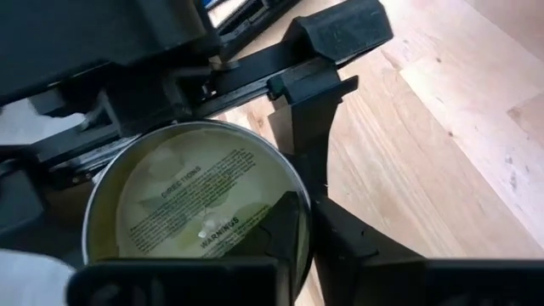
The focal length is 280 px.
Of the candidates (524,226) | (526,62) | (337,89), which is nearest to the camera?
(337,89)

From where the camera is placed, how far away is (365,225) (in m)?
0.073

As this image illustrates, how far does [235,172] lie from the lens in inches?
4.35

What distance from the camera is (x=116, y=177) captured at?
105 mm

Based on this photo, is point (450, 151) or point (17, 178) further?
point (450, 151)

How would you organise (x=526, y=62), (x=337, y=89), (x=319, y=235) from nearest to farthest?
(x=319, y=235) < (x=337, y=89) < (x=526, y=62)

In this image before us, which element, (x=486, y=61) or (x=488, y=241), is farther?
(x=486, y=61)

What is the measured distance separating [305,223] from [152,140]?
65 millimetres

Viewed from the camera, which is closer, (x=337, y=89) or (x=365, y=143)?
(x=337, y=89)

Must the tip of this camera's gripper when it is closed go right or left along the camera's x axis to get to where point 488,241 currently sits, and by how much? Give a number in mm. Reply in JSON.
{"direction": "right", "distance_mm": 168}

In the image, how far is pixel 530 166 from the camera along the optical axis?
0.225m

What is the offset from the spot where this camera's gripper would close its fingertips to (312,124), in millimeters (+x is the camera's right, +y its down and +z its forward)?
(6, -31, 8)

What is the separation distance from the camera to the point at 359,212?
0.291 metres

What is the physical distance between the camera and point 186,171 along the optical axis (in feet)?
0.362

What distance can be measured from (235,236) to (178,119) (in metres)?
0.052

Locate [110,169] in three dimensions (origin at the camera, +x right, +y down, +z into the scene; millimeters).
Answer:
(-61, 5, 101)

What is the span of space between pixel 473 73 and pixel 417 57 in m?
0.059

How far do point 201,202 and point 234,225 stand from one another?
1.6 centimetres

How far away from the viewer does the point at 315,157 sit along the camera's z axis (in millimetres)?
128

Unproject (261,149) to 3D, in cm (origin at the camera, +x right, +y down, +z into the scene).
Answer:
(-0.5, -0.2, 10.8)

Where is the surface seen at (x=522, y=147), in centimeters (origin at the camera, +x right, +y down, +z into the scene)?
(21.1, -0.6, 23.2)

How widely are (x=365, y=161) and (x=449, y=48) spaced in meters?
0.149

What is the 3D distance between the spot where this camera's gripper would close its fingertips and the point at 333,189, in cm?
21.5

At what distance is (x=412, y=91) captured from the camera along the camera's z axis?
29.8cm

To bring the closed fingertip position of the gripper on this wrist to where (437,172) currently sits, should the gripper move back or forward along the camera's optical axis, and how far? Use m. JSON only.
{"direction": "forward", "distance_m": 0.153}

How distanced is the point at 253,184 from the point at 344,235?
51mm

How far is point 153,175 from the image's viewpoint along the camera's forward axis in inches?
4.32
